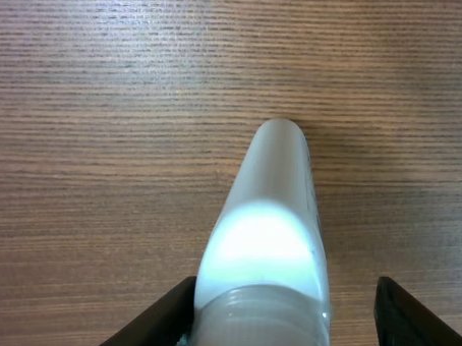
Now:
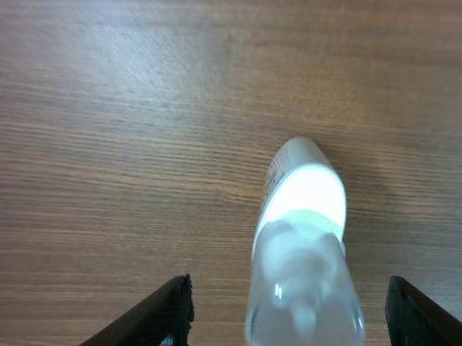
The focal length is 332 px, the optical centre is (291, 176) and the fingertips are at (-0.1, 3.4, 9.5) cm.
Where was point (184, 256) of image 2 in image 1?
[187, 256]
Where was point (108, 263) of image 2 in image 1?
[99, 270]
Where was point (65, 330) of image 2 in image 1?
[68, 342]
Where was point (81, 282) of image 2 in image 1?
[73, 293]
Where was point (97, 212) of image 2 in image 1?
[72, 212]
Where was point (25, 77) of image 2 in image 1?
out of view
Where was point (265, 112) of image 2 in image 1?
[267, 59]
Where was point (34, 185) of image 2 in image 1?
out of view
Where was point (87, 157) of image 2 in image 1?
[42, 146]
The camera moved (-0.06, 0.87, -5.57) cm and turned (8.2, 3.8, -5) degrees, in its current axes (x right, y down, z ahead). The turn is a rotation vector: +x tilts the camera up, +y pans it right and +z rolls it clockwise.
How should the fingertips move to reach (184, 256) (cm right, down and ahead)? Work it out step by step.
In image 1: (187, 256)
Lens distortion: small
Corrected for the turn = (187, 256) rotated by (-8.2, -3.8, 5) degrees = (148, 300)
Disparity in y = 300 - 256 = 44 px
Pixels from centre = 300 - 176 = 124 px
Depth = (focal length * move down - pixels from centre * move ahead) / disparity = (332 * 0.87 - 124 * (-5.57)) / 44 = (288.84 - (-690.68)) / 44 = 979.52 / 44 = 22.3 cm
Right of the camera ~ -7.3 cm
Down from the camera ~ 5.5 cm
Offset = (right, down, depth) - fingertips = (-7.3, 5.5, 22.3) - (-0.1, 3.4, 9.5) = (-7.2, 2.1, 12.8) cm
Between the fingers? no
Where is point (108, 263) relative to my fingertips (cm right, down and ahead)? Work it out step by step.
In image 1: (99, 270)
Lens distortion: small
Corrected for the turn = (99, 270) rotated by (-8.2, -3.8, 5) degrees = (47, 309)
Disparity in x = 47 - 108 = -61 px
Pixels from centre = 47 - 291 = -244 px
Depth = (focal length * move right - pixels from centre * move ahead) / disparity = (332 * (-0.06) - (-244) * (-5.57)) / (-61) = (-19.92 - 1359.08) / (-61) = -1379 / (-61) = 22.6 cm
Right of the camera ~ -12.6 cm
Down from the camera ~ 6.0 cm
Offset = (right, down, depth) - fingertips = (-12.6, 6.0, 22.6) - (-0.1, 3.4, 9.5) = (-12.5, 2.6, 13.1) cm
Between the fingers? no
